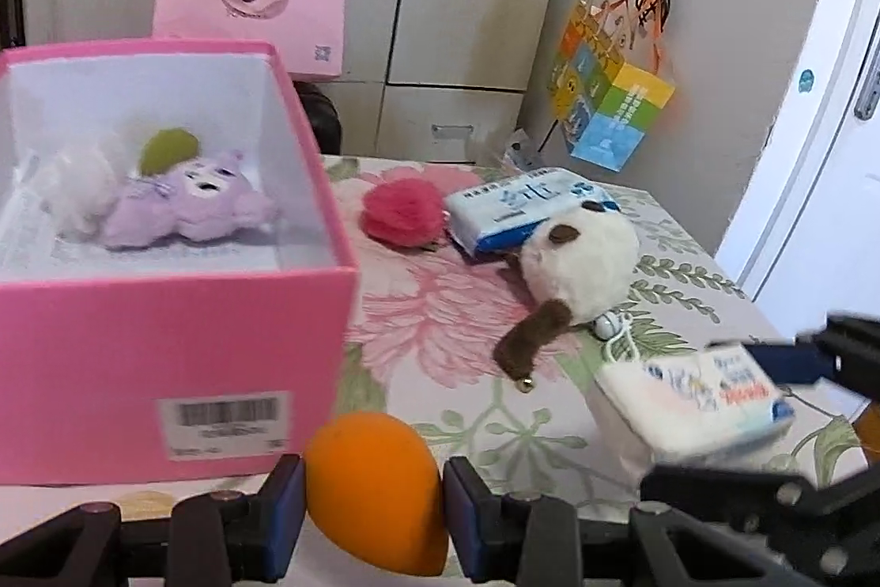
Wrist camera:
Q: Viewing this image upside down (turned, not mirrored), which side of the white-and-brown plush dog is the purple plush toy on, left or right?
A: right
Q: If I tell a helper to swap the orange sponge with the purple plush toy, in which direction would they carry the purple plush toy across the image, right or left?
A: right
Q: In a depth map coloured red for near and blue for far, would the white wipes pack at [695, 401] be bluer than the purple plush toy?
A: no
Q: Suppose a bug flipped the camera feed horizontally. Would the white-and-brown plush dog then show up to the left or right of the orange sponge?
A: left
